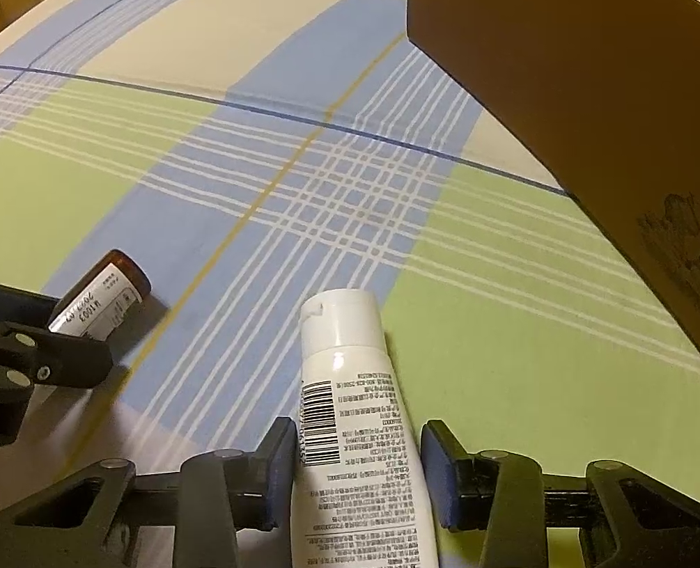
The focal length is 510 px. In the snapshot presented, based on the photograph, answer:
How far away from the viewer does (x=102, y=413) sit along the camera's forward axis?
0.576 feet

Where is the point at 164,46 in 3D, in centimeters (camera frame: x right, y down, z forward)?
(-13.7, -17.7, 34.0)

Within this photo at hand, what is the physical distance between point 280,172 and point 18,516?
0.208 m

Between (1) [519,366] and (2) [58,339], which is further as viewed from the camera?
(1) [519,366]

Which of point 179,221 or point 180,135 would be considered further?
point 180,135

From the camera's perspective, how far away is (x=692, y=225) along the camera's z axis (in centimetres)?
16.4

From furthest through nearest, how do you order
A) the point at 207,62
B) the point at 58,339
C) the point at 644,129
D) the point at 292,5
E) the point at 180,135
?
1. the point at 292,5
2. the point at 207,62
3. the point at 180,135
4. the point at 644,129
5. the point at 58,339

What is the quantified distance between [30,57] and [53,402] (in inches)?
13.70

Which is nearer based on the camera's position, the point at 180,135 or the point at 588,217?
the point at 588,217

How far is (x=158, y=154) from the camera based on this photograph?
265mm

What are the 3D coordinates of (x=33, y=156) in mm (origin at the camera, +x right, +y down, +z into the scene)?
(-198, -81, 276)

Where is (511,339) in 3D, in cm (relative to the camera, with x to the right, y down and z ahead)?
(6.1, 2.1, 19.0)

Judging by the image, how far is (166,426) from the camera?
172mm

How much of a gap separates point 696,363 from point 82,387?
0.239m

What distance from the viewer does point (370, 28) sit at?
1.103ft

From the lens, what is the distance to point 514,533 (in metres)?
0.067

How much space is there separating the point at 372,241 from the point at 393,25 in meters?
0.205

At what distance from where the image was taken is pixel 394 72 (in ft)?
0.983

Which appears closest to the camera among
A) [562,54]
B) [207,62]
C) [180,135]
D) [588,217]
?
[562,54]

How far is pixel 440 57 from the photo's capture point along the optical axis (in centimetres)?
29.6

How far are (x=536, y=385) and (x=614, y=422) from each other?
0.033 meters

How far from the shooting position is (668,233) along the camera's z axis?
7.06 inches

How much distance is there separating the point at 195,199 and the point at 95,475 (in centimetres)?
18.0
